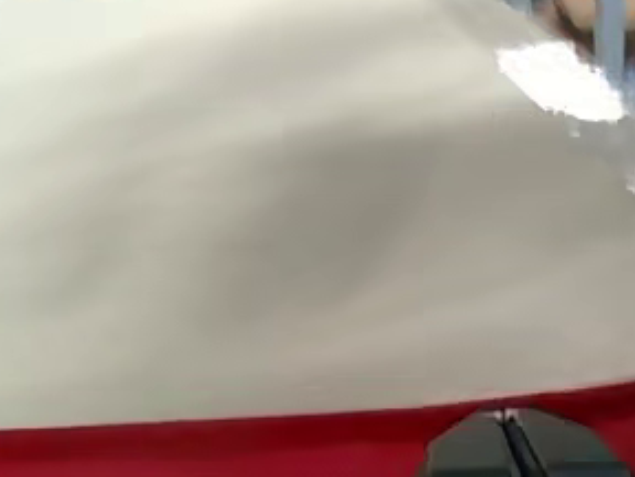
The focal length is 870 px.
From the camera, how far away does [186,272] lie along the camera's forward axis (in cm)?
25.4

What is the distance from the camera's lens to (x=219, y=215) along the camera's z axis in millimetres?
275

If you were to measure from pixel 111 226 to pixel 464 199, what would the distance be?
0.110 meters

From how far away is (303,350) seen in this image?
0.219m

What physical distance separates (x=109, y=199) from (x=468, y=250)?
123mm

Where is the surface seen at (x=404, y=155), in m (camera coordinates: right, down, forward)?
(0.029, -0.026, 0.286)

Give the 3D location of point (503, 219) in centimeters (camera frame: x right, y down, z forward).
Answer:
(5.4, -0.5, 24.7)

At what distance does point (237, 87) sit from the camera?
34.6 centimetres

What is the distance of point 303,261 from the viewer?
248 mm

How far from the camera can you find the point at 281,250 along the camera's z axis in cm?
25.4

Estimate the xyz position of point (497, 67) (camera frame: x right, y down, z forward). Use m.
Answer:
(0.067, -0.063, 0.325)

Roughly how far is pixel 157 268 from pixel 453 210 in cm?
8.7

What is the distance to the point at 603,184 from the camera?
25.3 cm

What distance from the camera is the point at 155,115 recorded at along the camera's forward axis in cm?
33.8

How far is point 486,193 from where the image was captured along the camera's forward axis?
10.25 inches
